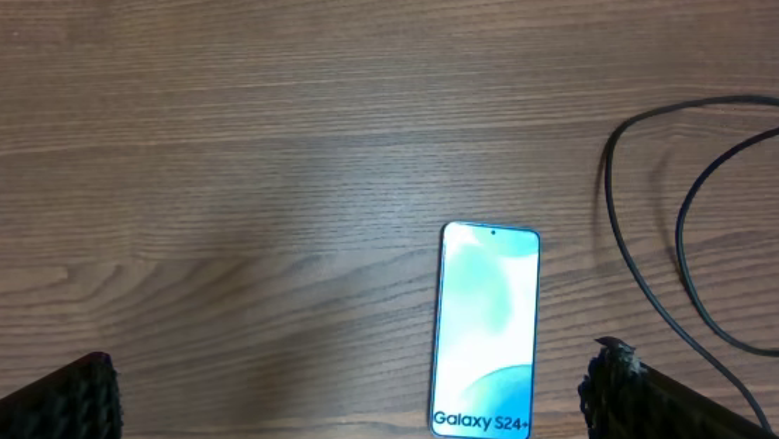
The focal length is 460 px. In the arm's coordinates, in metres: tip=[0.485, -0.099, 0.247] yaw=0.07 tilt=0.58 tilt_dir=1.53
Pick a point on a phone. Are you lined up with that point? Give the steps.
Phone: pixel (485, 325)
Going straight down, the gripper lands at: (312, 302)
Error right in the picture: about 0.129 m
Error up in the picture: about -0.015 m
Picture right, in the arm's axes = (cos(yaw), sin(yaw)) = (cos(0.07), sin(0.07)) = (0.998, 0.070)
Picture up, in the arm's axes = (-sin(yaw), cos(yaw)) = (-0.070, 0.998)
Move = error right * picture right + error up * picture up = 0.129 * (0.998, 0.070) + (-0.015) * (-0.070, 0.998) = (0.130, -0.006) m
Target = tip + move = (0.485, -0.099) + (0.130, -0.006) = (0.615, -0.105) m
Length of the move = sqrt(0.130^2 + (-0.006)^2) = 0.130 m
Lined up (within 0.02 m)? 0.130 >= 0.02, so no
